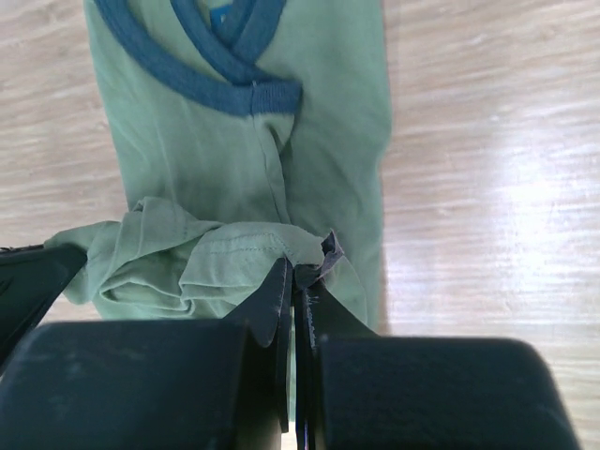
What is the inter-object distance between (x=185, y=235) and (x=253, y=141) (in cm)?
7.9

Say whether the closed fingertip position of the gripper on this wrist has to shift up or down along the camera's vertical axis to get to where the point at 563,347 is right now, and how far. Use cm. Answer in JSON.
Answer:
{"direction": "down", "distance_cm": 5.6}

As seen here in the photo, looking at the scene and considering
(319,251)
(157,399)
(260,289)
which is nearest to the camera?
(157,399)

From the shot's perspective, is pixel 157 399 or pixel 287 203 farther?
pixel 287 203

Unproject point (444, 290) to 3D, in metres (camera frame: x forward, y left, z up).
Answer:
(0.231, -0.091, -0.041)

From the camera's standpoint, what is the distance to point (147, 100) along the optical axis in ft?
0.80

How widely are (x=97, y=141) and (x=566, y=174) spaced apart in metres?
0.31

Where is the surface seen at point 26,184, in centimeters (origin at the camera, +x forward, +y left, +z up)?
(30.8, 23.3, 3.4)

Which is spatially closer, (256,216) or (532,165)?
(532,165)

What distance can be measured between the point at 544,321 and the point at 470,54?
6.33 inches

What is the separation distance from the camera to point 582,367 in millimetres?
220

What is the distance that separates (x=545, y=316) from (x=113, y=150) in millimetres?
312

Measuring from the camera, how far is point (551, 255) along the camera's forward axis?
0.681 feet

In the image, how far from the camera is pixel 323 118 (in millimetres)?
220

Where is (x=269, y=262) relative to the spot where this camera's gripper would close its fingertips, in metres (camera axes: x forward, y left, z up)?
(0.003, 0.010, 0.002)

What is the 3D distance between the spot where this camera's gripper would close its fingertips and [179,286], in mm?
76

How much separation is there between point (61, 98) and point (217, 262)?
211 mm

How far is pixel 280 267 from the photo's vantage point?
0.428 feet

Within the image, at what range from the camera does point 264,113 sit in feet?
0.73

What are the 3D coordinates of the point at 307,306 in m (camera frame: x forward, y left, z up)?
(0.094, -0.001, -0.021)

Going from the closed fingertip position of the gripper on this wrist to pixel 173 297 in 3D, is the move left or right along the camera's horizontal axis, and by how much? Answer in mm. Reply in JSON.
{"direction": "left", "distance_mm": 66}

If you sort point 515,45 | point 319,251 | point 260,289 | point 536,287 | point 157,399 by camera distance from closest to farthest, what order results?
point 157,399
point 260,289
point 319,251
point 515,45
point 536,287

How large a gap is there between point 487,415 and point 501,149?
8.01 inches

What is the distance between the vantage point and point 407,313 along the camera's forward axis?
24.3 centimetres

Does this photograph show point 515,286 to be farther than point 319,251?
Yes

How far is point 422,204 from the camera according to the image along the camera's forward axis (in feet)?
0.72

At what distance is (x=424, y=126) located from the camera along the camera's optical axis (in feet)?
0.68
